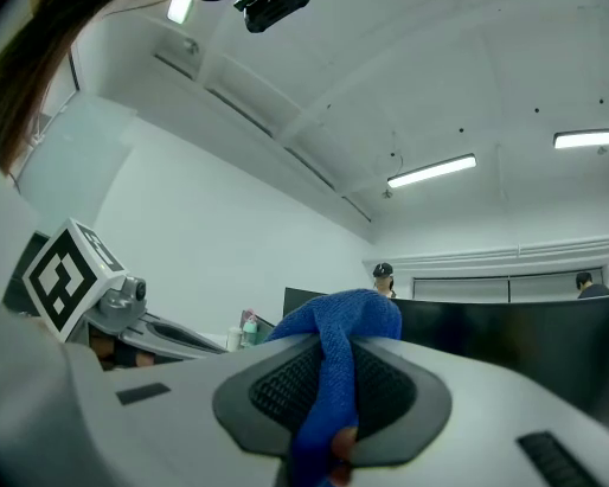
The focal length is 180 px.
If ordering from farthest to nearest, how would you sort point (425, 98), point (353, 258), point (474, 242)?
point (353, 258), point (474, 242), point (425, 98)

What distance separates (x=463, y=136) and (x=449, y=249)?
1816 mm

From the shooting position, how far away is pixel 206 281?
1.863m

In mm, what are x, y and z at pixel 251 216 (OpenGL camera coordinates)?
(-673, 345, -2279)

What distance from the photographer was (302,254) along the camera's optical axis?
2.651m

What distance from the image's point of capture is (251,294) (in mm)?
2131

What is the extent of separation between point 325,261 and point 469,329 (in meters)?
2.718

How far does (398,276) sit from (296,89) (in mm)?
3667

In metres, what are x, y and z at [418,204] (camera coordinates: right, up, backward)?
(2.273, 0.814, -3.113)

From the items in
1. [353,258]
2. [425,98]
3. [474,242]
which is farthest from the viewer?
[353,258]

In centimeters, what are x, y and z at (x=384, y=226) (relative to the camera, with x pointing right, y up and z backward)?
(176.3, 38.0, -370.7)

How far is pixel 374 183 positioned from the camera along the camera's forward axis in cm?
281.0

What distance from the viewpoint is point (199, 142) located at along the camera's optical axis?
2026 millimetres

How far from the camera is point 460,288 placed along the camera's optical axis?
236.0cm

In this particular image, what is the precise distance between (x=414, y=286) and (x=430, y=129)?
2.790 metres

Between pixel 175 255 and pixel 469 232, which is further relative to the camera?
pixel 469 232

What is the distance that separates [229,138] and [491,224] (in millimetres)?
4196

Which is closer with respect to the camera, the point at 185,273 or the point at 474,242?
the point at 185,273

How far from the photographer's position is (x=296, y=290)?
1032 mm

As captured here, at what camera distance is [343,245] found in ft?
10.576

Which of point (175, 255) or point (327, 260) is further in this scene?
point (327, 260)

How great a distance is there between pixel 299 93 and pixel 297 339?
2775 millimetres

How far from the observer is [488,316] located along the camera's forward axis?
160mm
